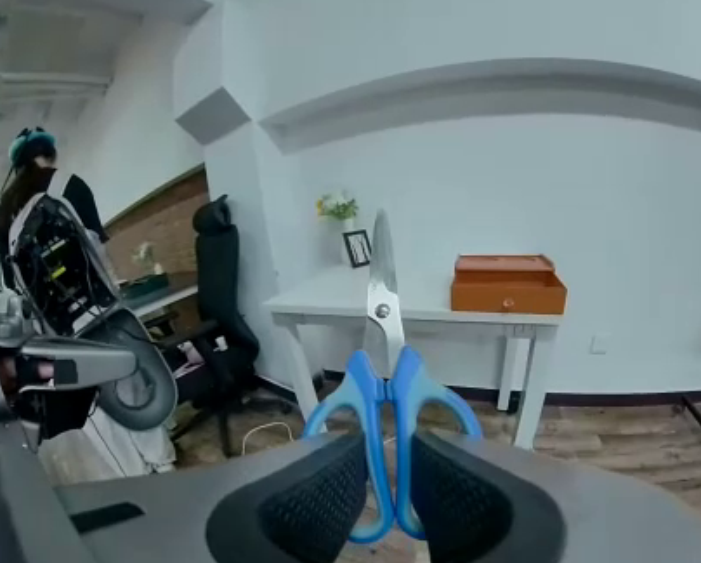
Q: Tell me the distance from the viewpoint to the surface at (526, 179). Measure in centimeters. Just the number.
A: 63
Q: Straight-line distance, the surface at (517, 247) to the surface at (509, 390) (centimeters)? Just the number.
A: 66
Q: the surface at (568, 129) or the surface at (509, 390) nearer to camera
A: surface at (568, 129)
